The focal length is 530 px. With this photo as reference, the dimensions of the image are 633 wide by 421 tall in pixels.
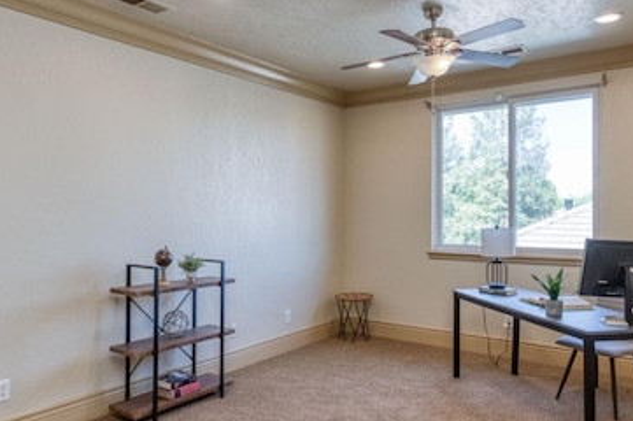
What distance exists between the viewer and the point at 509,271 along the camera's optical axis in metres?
4.95

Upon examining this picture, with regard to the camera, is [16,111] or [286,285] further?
[286,285]

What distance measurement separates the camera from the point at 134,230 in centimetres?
360

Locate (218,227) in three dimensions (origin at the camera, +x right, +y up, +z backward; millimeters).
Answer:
(-811, -138, -4304)

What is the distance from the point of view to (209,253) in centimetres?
420

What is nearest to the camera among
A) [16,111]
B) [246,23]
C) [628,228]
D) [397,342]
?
[16,111]

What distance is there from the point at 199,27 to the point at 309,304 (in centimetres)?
291

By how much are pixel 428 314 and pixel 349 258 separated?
1055 millimetres

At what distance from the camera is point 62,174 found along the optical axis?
125 inches

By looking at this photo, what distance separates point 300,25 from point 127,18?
1171 mm

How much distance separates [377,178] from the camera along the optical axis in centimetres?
573

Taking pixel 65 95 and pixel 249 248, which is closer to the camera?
pixel 65 95

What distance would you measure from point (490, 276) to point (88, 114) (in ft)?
12.0

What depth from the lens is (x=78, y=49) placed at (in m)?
3.26

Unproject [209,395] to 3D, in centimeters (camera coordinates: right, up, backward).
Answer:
(-78, -133, -376)

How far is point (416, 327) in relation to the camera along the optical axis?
17.8 ft

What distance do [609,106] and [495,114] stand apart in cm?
94

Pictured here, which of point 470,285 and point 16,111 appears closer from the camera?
point 16,111

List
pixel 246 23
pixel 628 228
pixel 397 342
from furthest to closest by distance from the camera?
pixel 397 342
pixel 628 228
pixel 246 23

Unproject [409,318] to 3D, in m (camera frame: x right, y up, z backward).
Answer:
(0.93, -1.10, -5.50)

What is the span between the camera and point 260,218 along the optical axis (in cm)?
477

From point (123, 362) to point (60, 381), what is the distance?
1.44ft

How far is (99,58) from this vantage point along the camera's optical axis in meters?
3.39
